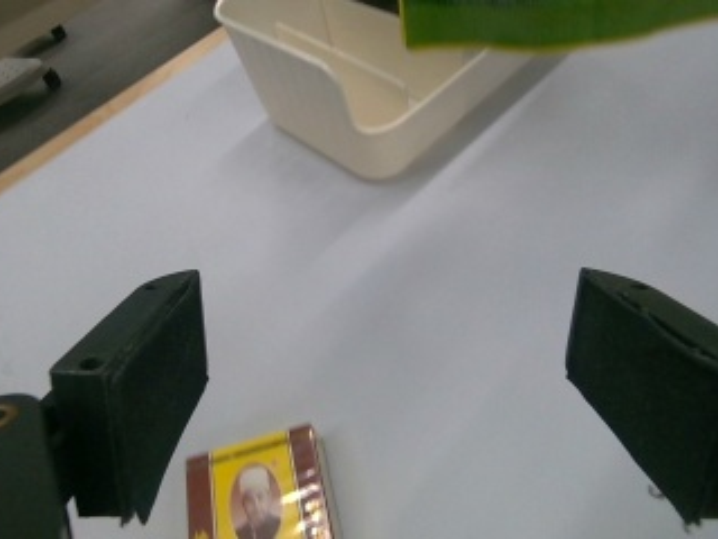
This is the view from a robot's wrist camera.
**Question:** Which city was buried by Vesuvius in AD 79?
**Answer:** Pompeii

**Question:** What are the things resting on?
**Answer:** They are on a white tabletop with a wood-coloured edge.

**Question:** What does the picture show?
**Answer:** Two dark gripper fingers reach over a white surface with a small yellow and maroon box, a cream bin and part of something green.

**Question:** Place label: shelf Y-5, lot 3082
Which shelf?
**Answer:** Y-5

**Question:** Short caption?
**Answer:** Gripper above a white tabletop

**Question:** Give the depth of the small box at pixel (259, 497) relative to the camera. (in centimeters)
**Answer:** 19.9 cm

